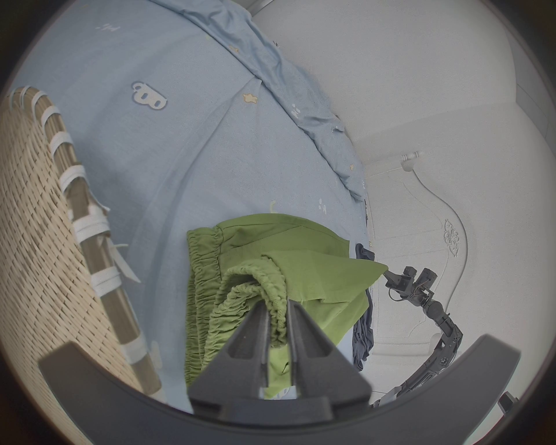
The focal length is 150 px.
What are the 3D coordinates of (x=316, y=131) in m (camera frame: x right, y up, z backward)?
(0.123, 0.286, -0.423)

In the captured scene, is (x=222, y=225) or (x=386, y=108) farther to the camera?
(x=386, y=108)

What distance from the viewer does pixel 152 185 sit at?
0.11 metres

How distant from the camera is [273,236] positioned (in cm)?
20.0

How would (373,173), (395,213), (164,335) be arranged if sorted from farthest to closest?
(373,173) → (395,213) → (164,335)

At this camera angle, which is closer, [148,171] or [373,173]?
[148,171]

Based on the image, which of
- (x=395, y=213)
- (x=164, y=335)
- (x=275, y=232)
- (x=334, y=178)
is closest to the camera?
(x=164, y=335)

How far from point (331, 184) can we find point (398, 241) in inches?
28.21

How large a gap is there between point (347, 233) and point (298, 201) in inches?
13.51

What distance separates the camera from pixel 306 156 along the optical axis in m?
0.38

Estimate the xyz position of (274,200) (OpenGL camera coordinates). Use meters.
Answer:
(-0.005, 0.035, -0.242)

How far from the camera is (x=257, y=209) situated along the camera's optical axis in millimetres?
208

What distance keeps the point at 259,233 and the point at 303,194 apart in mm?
175

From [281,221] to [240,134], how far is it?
149mm

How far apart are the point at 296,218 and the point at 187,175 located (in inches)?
6.98

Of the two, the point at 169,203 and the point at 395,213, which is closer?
the point at 169,203

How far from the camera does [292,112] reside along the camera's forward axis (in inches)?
14.06

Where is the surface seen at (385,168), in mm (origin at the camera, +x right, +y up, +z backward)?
(884, 441, -1027)

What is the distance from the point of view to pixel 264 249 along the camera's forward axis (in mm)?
186

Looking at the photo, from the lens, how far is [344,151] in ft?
1.85

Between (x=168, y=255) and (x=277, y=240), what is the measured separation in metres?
0.13

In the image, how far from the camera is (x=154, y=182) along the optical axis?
0.366 feet

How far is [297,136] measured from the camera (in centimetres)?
37.0
